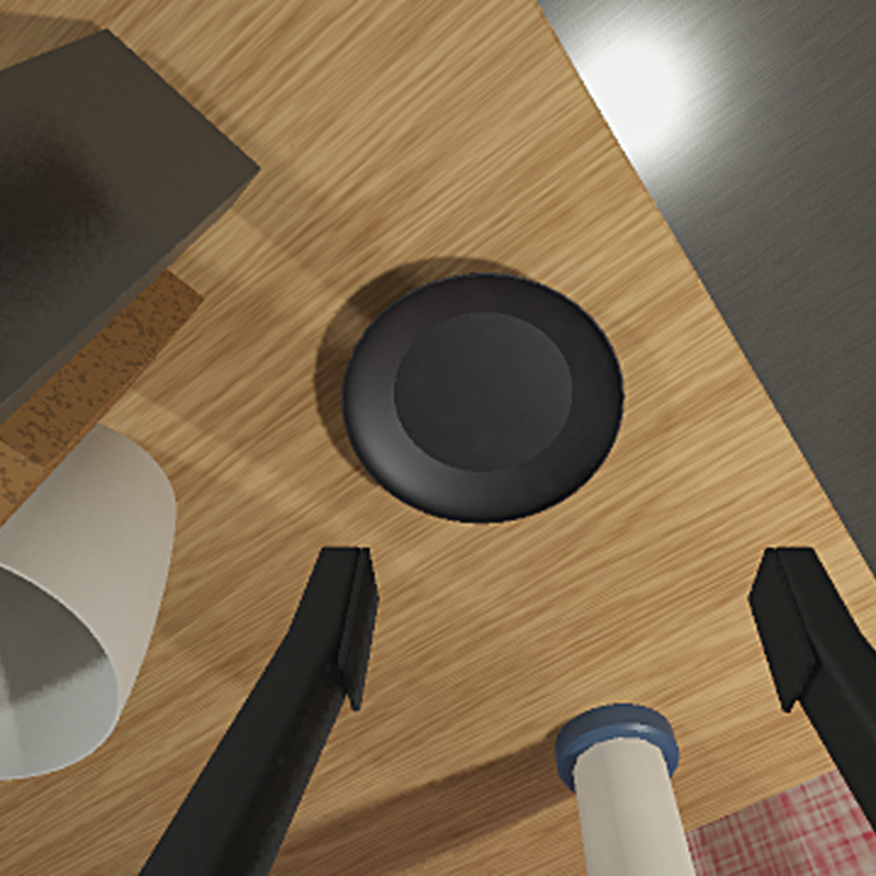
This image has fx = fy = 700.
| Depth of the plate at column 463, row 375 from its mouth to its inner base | 16 millimetres |
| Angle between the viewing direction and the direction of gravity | 30 degrees |
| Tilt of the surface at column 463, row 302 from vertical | 69 degrees |
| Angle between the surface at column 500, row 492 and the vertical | 64 degrees |
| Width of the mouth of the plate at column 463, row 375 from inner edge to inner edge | 142 millimetres |
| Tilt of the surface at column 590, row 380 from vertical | 66 degrees |
